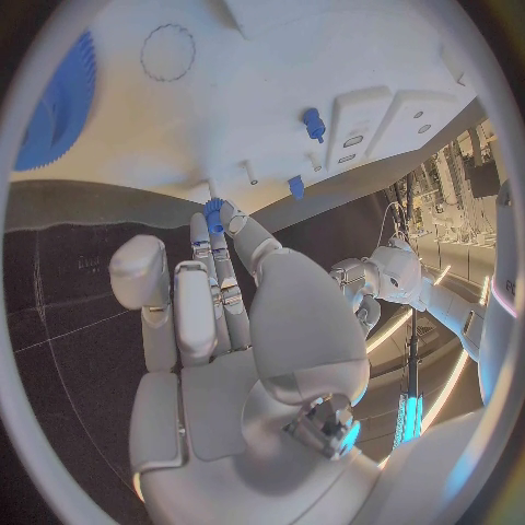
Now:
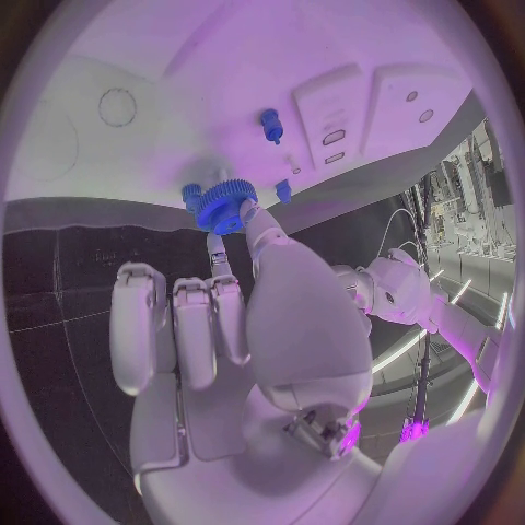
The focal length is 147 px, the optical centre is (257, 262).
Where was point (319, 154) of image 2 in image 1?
[337, 155]
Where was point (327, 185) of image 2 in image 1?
[329, 182]
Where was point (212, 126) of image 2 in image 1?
[260, 112]
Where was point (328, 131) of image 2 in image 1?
[351, 136]
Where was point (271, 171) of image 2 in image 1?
[290, 166]
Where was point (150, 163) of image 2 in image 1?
[178, 142]
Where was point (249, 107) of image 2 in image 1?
[299, 103]
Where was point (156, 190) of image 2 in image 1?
[173, 178]
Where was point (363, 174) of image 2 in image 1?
[361, 172]
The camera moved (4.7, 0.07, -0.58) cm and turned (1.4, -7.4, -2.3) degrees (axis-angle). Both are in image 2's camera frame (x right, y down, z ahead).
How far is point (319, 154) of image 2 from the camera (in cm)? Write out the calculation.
Match in image 1: (337, 155)
Lens distortion: too large to triangulate
Depth by eye ≈ 13.7 cm
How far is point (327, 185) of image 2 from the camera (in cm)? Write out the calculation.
Match in image 1: (329, 182)
Lens distortion: too large to triangulate
Depth by eye ≈ 23.8 cm
